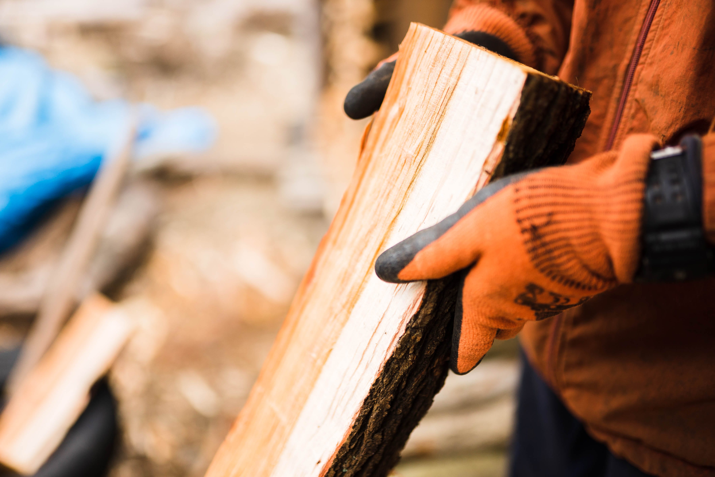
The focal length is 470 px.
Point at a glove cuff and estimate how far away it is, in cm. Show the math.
Position in the image: (626, 204)
Edges: (617, 280), (634, 134)
Size in the image = √((634 - 617)² + (280 - 134)²) = 147 px
True size ≈ 9.3 cm
Depth = focal length · true size / size in the image = 470 · 9.3 / 147 = 29.7 cm
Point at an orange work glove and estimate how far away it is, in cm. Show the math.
Position in the image: (532, 246)
Edges: (386, 281), (643, 186)
Size in the image = √((643 - 386)² + (281 - 186)²) = 274 px
True size ≈ 18.3 cm
Depth = focal length · true size / size in the image = 470 · 18.3 / 274 = 31.4 cm
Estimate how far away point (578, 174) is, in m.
0.314
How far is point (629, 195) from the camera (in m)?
0.293
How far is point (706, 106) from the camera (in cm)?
38.0
